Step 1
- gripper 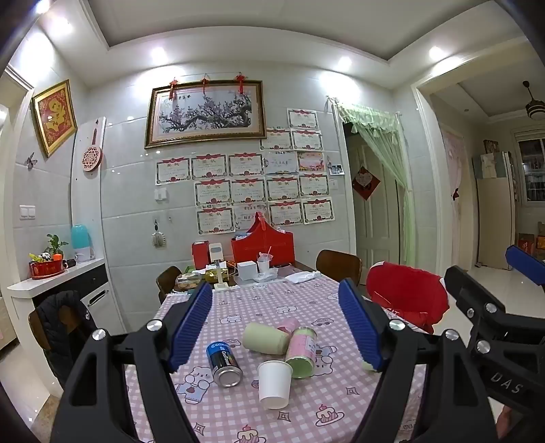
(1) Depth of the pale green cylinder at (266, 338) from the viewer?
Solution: 47 centimetres.
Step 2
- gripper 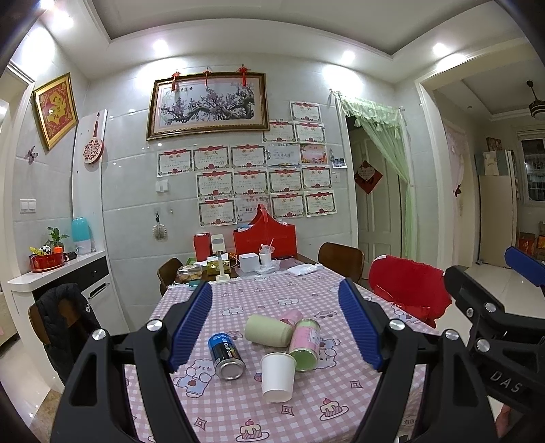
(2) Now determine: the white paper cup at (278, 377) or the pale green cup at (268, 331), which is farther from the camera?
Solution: The pale green cup.
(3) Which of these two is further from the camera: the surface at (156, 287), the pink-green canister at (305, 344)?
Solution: The surface at (156, 287).
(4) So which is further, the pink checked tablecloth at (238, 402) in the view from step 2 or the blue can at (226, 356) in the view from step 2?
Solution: The blue can.
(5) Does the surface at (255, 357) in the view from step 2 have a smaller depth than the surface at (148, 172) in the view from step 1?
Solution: Yes.
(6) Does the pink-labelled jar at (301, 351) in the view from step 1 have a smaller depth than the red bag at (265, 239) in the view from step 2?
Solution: Yes.
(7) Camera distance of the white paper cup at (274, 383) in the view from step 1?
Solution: 31 centimetres.
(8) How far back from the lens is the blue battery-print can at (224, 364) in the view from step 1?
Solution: 37 centimetres.
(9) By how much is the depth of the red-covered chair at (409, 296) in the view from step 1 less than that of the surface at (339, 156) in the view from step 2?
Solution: 102 centimetres.
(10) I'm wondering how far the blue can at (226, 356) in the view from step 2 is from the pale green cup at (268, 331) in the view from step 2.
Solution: 14 centimetres.
